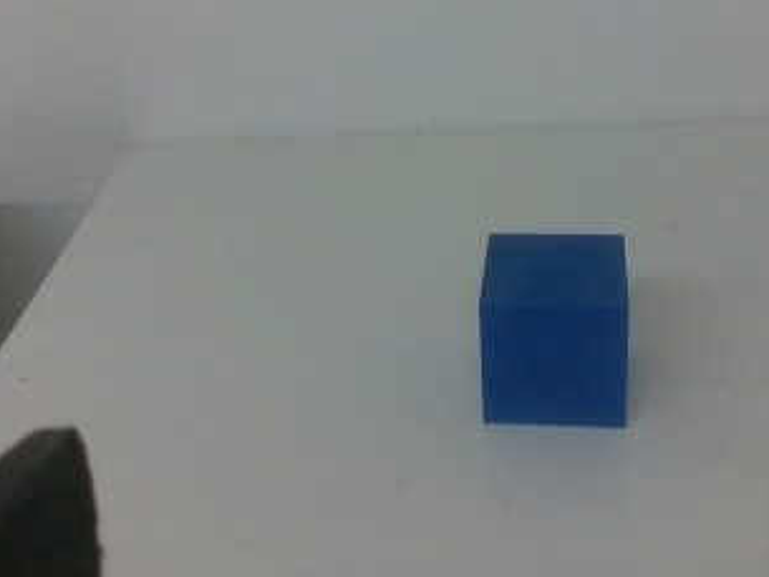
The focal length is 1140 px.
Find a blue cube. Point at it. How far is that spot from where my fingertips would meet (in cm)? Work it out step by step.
Where the fingertips would meet: pixel (453, 504), depth ≈ 11.9 cm
Blue cube: pixel (553, 303), depth ≈ 38.5 cm
Forward = object depth - fingertip depth = 38.5 - 11.9 = 26.6 cm
Right of the fingertips ≈ 4.3 cm
Down from the fingertips ≈ 0.2 cm
Straight-line distance = √(forward² + right² + down²) = √(26.6² + 4.3² + 0.2²) = 26.9 cm
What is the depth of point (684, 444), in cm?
39.7
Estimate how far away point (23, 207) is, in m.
0.695
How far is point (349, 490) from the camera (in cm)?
38.9
